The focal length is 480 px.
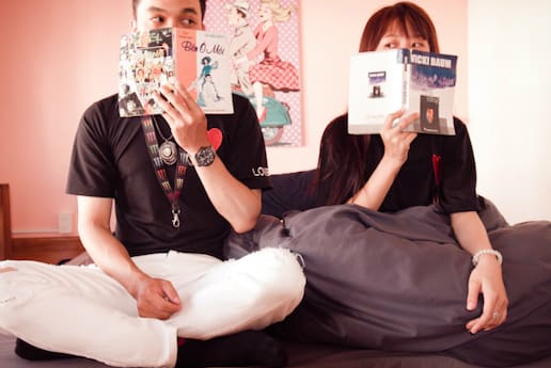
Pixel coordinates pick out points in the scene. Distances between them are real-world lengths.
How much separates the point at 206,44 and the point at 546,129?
176cm

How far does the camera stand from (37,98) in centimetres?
309

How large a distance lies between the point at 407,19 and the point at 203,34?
1.74 ft

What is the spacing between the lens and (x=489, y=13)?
2.86 meters

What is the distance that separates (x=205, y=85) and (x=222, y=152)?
212 mm

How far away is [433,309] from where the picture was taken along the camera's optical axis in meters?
0.94

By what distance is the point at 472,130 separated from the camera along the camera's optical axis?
315 cm

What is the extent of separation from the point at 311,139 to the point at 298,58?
54 centimetres

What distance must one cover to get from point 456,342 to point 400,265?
7.2 inches

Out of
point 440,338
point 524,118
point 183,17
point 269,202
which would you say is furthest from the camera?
point 524,118

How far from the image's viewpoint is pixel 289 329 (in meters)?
1.07

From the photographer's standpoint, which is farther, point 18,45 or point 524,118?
point 18,45

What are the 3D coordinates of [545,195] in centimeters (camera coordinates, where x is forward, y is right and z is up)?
(219, 121, -5)

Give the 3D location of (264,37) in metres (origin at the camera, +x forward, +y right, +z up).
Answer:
(3.14, -0.07, 0.96)

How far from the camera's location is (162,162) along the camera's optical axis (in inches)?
45.5

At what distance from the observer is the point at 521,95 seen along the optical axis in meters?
2.41

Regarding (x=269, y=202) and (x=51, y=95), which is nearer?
(x=269, y=202)

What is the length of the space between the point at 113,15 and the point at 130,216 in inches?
93.6

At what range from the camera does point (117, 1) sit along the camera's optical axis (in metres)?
3.10

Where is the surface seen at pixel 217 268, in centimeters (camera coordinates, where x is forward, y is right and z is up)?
(104, -13, -18)

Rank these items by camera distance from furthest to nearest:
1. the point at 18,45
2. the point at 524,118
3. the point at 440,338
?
the point at 18,45 → the point at 524,118 → the point at 440,338

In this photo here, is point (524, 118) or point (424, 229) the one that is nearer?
point (424, 229)

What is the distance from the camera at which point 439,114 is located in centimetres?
118
